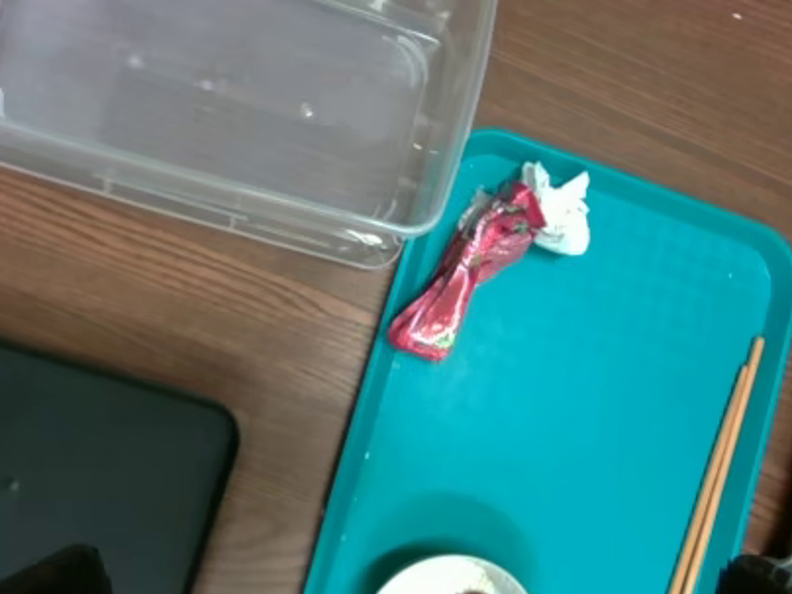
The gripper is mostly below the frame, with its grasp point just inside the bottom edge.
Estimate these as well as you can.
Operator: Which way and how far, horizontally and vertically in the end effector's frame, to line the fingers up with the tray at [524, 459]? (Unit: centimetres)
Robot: right by 8.0, then down by 20.0
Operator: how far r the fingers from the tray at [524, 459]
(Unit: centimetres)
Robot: 38.0
